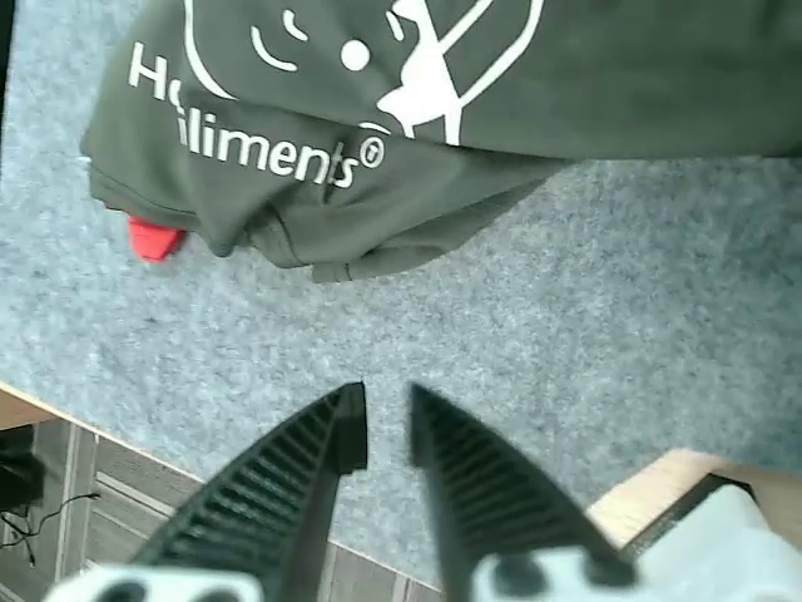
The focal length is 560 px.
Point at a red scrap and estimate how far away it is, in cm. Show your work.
Location: (152, 237)
Edges: (148, 260), (157, 225)
Span in pixels = sqrt((157 - 148)**2 + (260 - 225)**2) = 36 px
Real span ~ 1.9 cm
Distance from the camera = focal length * real span / span in pixels = 560 * 1.9 / 36 = 29.6 cm
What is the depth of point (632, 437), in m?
0.208
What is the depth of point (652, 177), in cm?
20.4
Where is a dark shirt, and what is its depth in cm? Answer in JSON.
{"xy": [376, 126], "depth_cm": 21.1}
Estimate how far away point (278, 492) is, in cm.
9.5
